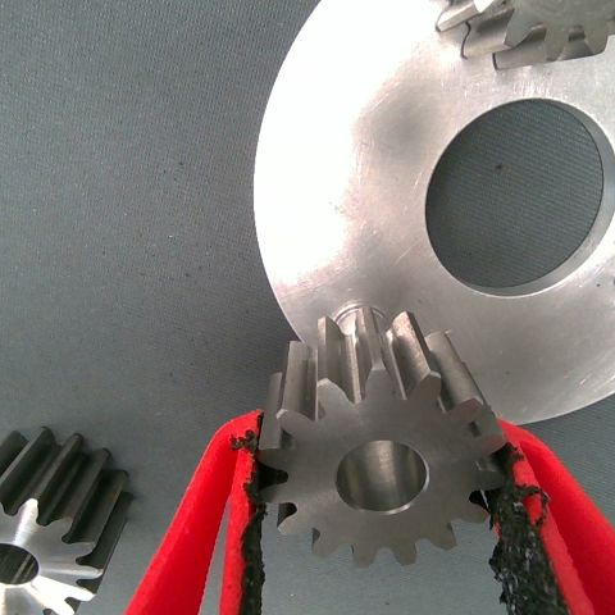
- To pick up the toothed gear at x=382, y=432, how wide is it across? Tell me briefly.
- 3.9 centimeters or so.
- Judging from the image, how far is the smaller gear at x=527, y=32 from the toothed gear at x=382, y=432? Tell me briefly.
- 7.8 centimeters
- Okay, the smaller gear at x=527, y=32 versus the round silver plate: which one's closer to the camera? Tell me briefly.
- The smaller gear is in front.
